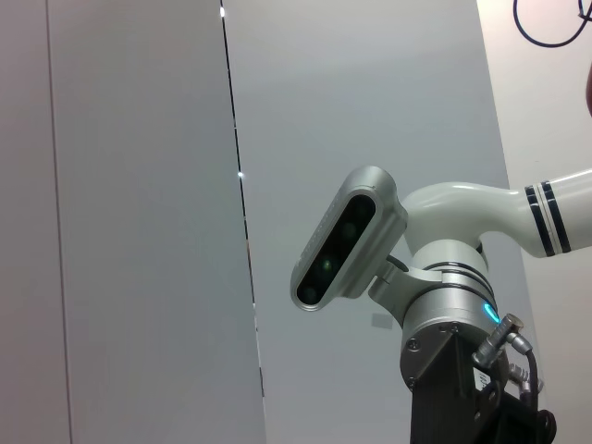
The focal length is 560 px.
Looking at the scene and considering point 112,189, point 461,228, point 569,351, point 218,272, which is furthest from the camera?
point 569,351

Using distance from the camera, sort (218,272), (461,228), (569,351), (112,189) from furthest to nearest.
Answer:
(569,351) → (218,272) → (112,189) → (461,228)

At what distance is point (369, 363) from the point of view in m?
0.861

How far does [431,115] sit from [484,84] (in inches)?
3.40

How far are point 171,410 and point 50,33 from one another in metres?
0.429

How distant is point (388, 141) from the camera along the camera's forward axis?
0.878 m

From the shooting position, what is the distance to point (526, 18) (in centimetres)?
139.5

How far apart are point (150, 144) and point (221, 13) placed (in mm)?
383

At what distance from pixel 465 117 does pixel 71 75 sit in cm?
55.5

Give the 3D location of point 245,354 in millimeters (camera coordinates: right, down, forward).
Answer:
(-69, 203, 876)

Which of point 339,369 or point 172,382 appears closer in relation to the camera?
point 172,382

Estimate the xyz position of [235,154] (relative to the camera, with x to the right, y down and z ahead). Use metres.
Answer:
(-0.092, -0.118, 0.953)

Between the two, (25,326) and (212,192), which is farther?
(212,192)

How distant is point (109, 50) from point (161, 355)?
35.9cm

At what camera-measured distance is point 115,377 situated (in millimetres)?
575

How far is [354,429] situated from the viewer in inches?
33.86

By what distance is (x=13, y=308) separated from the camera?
46.7 centimetres

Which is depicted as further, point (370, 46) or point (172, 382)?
point (370, 46)

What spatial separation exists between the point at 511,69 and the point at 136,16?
1019 mm

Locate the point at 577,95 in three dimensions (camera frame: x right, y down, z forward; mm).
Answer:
(690, -309, 1365)

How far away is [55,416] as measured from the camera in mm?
491

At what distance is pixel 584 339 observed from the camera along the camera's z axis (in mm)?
1361

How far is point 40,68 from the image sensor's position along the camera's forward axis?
543 mm
